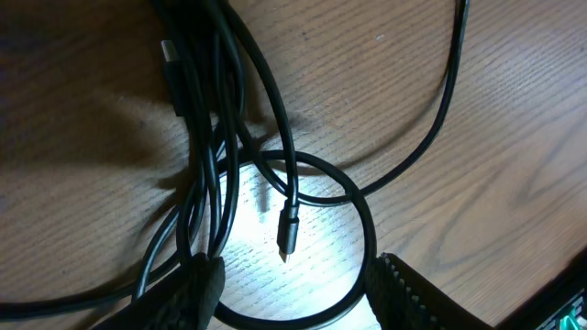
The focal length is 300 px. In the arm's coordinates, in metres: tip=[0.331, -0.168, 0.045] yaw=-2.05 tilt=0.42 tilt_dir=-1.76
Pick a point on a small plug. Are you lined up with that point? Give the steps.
Small plug: pixel (288, 215)
Going straight down, the gripper lands at: (248, 199)
Error right in the image ≈ 0.011 m
Error up in the image ≈ 0.000 m
Image right, in the arm's axes = (cos(yaw), sin(yaw)) = (cos(-2.05), sin(-2.05)) = (-0.461, -0.887)
Image up, in the arm's axes = (-sin(yaw), cos(yaw)) = (0.887, -0.461)
Move = error right · image right + error up · image up = 0.011 · (-0.461, -0.887) + 0.000 · (0.887, -0.461) = (-0.005, -0.010) m
Goal = tip + move = (0.331, -0.168) + (-0.005, -0.010) = (0.326, -0.178) m
Length of the move = √((-0.005)² + (-0.010)²) = 0.011 m
Lined up (within 0.02 m)? 0.011 < 0.02, so yes
